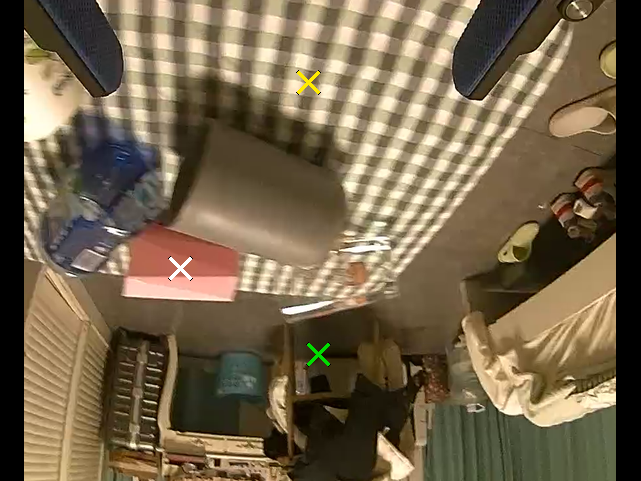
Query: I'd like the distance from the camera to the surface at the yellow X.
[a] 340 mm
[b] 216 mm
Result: [b] 216 mm
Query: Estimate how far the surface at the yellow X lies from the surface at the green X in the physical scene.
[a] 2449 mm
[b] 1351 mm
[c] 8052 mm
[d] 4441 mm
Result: [a] 2449 mm
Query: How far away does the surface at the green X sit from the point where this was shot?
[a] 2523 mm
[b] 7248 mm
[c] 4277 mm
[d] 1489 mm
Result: [a] 2523 mm
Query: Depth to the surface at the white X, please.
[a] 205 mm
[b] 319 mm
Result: [b] 319 mm
